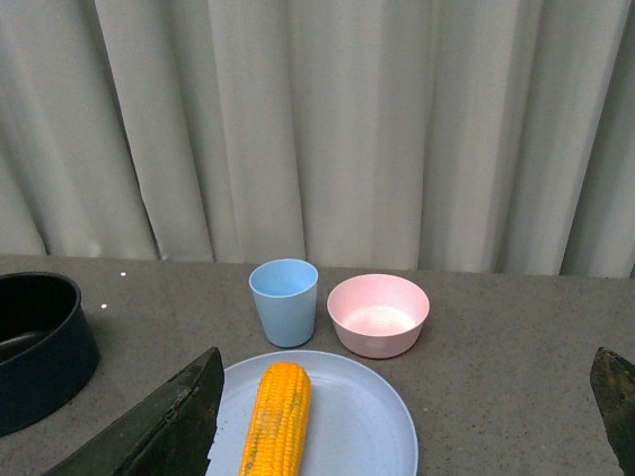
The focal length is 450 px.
fingertip-to-plate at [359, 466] lateral offset (metres; count right as positive) = -0.011
sideways offset of the corn from fingertips (metres; use signs: + is right) = -0.078
fingers-to-plate vertical offset, gripper frame (metres; use signs: + is down) = 0.284
Tool tip up/down in camera frame to the corn = down
